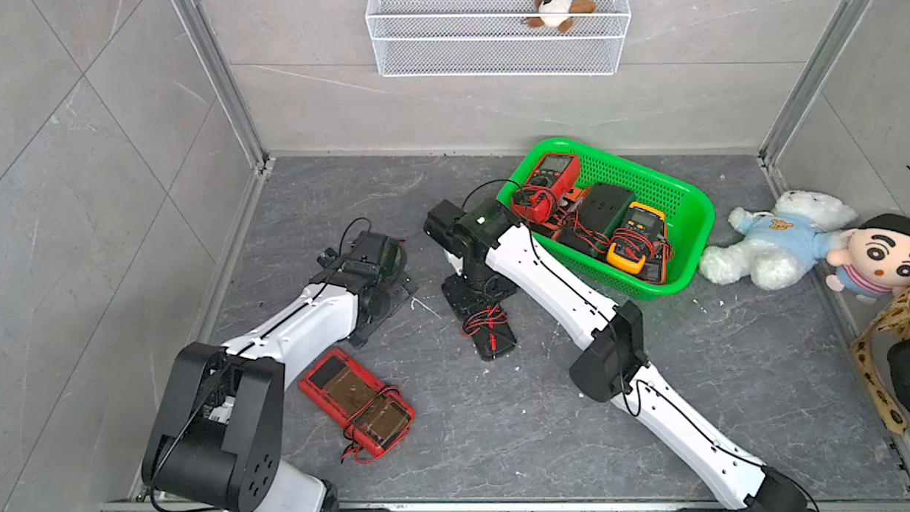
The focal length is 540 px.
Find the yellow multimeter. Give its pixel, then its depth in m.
(641, 247), 0.957 m
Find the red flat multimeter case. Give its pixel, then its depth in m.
(374, 414), 0.821 m
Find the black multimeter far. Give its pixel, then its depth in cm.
(602, 206), 103.4 cm
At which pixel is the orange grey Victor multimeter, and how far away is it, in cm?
(658, 255), 99.6 cm
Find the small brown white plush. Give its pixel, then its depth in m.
(552, 10), 0.882 m
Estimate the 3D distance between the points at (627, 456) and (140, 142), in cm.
90.1
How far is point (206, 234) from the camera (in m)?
1.048
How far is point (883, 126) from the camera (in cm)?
93.2
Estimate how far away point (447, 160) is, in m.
1.218
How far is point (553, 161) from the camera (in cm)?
109.4
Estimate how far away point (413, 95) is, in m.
1.152
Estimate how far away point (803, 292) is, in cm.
100.7
